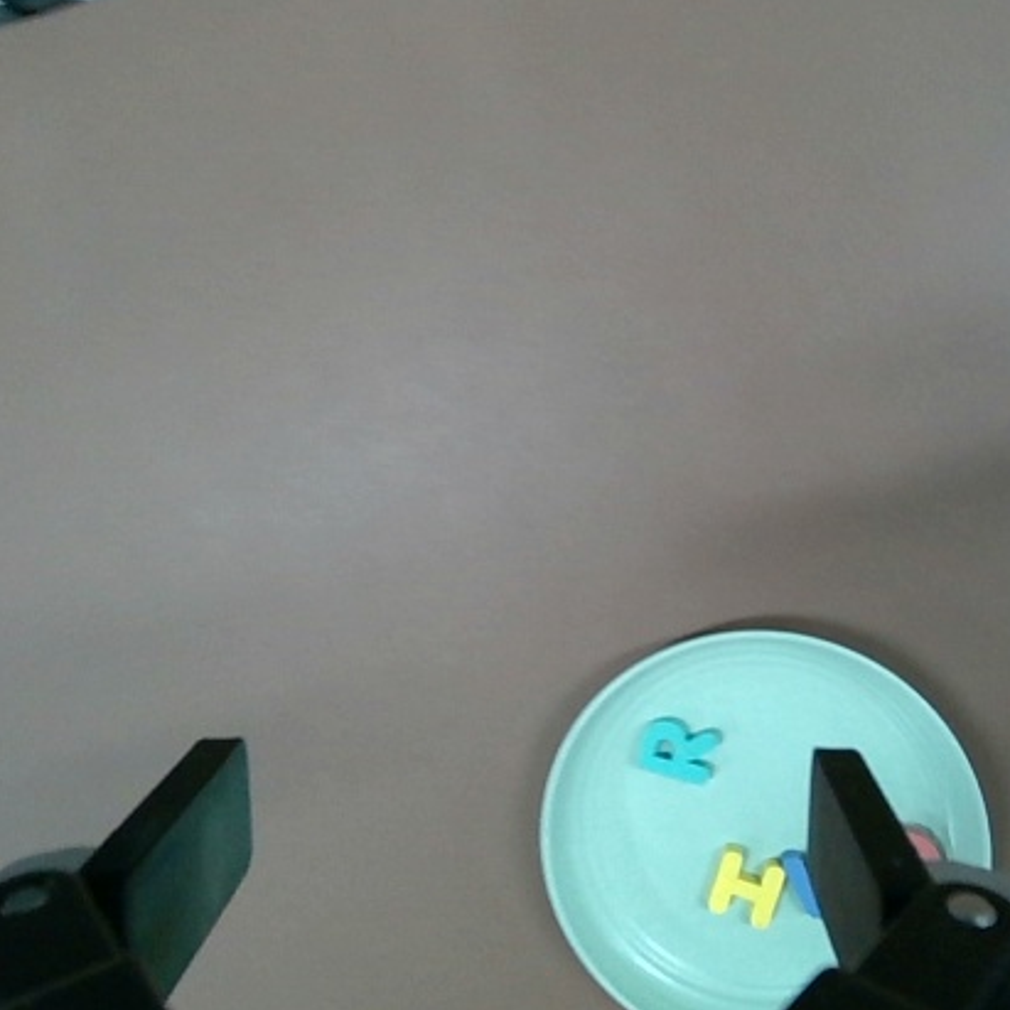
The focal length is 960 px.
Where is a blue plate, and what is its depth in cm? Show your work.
Location: (679, 767)
Opposite edges: (567, 935), (916, 693)
Span in pixels = √((916 - 567)² + (935 - 693)²) = 425 px
True span ≈ 19.6 cm
Depth = focal length × true span / span in pixels = 960 × 19.6 / 425 = 44.3 cm
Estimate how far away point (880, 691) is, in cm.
43.0
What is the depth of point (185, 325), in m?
0.478
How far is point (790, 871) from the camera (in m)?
0.440
